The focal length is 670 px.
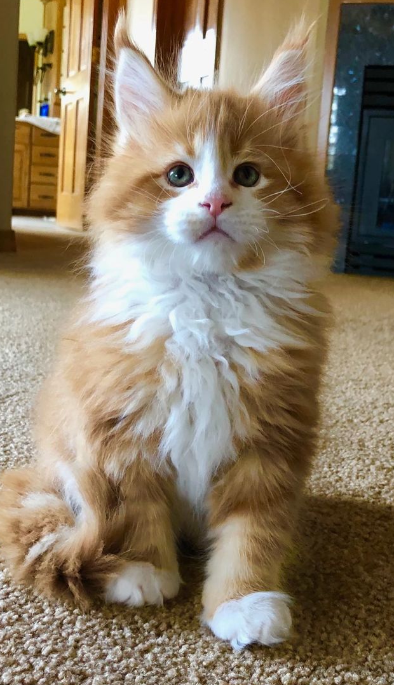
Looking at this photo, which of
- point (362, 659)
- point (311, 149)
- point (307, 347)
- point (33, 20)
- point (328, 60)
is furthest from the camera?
point (33, 20)

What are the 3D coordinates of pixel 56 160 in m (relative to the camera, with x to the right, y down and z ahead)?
(-1.48, -1.93, 7.05)

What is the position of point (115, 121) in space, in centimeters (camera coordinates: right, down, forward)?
(-11, -29, 88)

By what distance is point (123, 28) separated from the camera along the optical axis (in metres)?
0.80

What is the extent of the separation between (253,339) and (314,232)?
153 mm

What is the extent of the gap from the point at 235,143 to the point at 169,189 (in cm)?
9

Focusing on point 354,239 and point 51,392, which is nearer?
point 51,392

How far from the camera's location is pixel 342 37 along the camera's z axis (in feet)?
10.4

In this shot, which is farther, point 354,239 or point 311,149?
point 354,239

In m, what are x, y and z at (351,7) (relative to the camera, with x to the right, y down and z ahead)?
(0.72, -1.58, 3.11)

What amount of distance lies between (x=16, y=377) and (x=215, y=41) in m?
2.86

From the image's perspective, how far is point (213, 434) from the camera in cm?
67

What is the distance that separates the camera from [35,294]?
2.26 meters

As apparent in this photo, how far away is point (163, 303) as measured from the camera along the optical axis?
73 cm

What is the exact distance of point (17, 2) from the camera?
9.92 feet

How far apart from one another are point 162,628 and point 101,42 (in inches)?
179

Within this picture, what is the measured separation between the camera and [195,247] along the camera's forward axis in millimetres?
698

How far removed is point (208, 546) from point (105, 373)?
22 centimetres

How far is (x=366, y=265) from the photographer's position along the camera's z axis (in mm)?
3433

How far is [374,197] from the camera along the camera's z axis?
3.35m

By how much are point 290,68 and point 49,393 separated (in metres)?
0.51

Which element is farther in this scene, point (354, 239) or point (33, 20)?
point (33, 20)

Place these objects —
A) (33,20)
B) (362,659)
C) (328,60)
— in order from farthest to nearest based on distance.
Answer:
(33,20) → (328,60) → (362,659)
